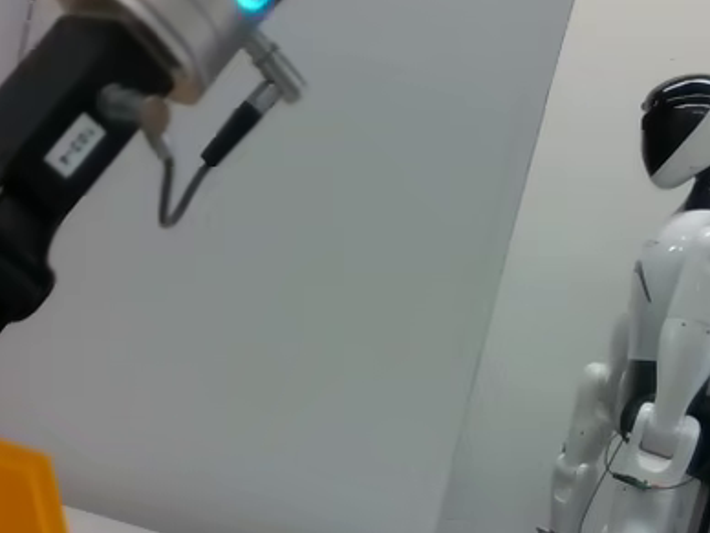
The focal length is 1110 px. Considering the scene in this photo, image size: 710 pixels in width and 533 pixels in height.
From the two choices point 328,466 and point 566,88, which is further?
point 566,88

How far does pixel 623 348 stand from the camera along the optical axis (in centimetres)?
216.3

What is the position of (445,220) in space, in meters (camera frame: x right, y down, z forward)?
(0.066, -0.033, 0.818)

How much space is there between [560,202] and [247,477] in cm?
182.4

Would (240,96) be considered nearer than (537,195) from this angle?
Yes

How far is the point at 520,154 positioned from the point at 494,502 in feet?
6.12

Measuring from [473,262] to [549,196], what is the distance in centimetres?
178.5

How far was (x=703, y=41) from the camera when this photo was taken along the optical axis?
2.54m

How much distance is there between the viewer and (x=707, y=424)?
1928 mm

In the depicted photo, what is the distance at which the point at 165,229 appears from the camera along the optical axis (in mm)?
850

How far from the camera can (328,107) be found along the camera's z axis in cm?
82.8

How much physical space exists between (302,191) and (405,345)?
0.14 meters

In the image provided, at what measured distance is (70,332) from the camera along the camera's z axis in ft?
2.83

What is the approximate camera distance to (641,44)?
255.3 cm

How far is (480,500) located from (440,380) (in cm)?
181.4

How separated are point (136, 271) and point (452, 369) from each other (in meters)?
0.25

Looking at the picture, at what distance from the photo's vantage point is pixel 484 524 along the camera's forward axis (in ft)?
8.39

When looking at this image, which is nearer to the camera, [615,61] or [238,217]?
[238,217]

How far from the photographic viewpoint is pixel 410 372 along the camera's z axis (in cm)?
82.4

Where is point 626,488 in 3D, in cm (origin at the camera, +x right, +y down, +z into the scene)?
(43.9, 36.0, 181.2)

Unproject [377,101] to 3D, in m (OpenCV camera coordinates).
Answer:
(0.017, -0.120, 0.822)
